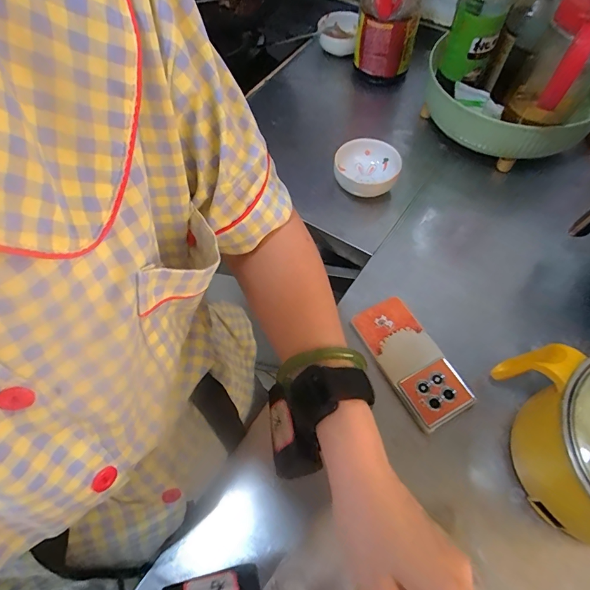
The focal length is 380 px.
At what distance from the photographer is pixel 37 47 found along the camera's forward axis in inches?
5.81

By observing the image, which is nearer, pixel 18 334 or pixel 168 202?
pixel 18 334

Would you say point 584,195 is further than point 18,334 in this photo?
Yes

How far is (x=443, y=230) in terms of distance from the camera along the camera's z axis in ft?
2.175

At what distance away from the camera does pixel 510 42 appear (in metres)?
0.555

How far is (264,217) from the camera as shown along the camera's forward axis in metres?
0.284

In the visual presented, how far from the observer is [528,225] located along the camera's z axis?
0.619 meters

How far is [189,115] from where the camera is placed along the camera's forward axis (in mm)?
214

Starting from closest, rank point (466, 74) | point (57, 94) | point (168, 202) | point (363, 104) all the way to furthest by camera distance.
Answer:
point (57, 94) < point (168, 202) < point (466, 74) < point (363, 104)

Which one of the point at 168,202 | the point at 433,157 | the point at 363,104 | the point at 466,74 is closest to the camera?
the point at 168,202

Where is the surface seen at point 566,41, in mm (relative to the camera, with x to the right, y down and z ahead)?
(354, -331, 499)

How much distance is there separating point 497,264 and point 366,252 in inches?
8.98

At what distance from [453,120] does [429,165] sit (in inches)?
4.29

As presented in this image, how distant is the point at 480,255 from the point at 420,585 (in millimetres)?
539

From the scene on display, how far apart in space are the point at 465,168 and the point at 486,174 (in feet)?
0.120

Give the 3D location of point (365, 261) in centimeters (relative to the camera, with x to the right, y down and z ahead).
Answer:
(10.6, -5.0, 57.5)

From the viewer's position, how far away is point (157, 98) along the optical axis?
0.196 meters

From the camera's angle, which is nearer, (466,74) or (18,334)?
(18,334)

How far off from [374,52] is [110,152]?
73.0 cm

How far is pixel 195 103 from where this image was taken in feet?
0.683

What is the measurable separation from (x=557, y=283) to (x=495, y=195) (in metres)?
0.180

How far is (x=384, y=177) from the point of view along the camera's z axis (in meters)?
0.616

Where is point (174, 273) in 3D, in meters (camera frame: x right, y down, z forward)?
(-0.070, -0.012, 0.223)
